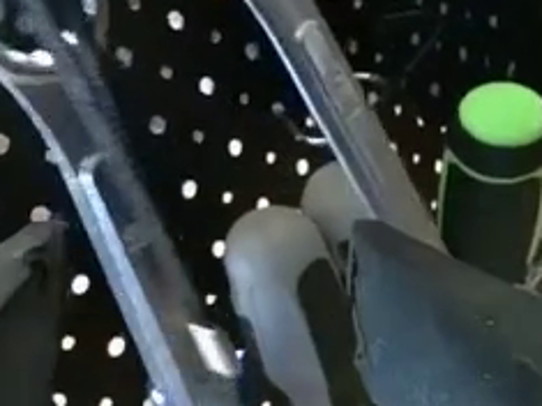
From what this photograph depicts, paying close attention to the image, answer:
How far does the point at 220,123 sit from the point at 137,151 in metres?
0.035

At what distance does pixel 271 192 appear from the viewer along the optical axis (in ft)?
0.891

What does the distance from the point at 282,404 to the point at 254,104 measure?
10.3 cm

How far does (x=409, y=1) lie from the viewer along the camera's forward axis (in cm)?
26.4

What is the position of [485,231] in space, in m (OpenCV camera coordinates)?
(0.059, 0.007, 0.227)

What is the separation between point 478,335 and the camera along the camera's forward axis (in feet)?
0.256

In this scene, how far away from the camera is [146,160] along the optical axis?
23.6cm

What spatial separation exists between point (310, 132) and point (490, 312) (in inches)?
7.86

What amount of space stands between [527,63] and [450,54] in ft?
0.080

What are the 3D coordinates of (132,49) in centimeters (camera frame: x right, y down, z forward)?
(-4.4, -4.8, 22.9)

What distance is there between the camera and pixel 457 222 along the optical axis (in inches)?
9.10

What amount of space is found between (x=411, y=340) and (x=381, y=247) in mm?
13

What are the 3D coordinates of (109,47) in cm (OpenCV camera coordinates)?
(-5.0, -4.8, 22.2)

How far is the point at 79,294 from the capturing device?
22.3cm

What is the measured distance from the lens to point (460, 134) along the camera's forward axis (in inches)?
8.32

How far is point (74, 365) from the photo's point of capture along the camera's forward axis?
224 mm

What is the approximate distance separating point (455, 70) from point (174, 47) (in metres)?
0.098

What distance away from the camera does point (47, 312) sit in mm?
91
